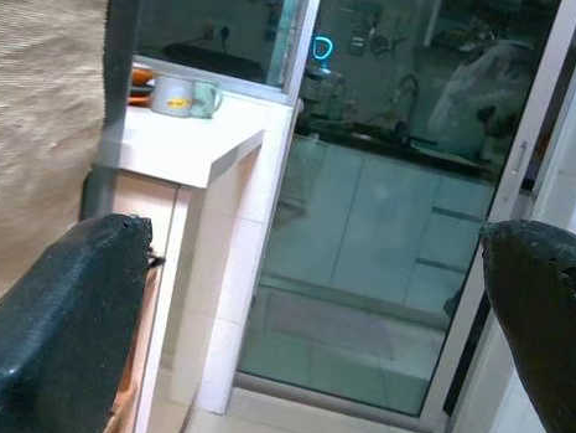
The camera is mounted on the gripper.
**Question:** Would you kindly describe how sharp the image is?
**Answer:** The image is somewhat soft and grainy, with little fine detail.

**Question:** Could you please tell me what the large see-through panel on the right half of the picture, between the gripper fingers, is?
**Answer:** A glass door

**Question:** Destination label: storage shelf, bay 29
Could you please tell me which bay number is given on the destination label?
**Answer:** The label gives bay 29.

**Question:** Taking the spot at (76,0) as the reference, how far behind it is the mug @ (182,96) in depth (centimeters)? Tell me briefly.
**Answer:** The gap is 63.4 centimeters.

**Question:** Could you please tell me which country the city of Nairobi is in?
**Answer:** Kenya

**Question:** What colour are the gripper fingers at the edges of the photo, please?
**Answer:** Black

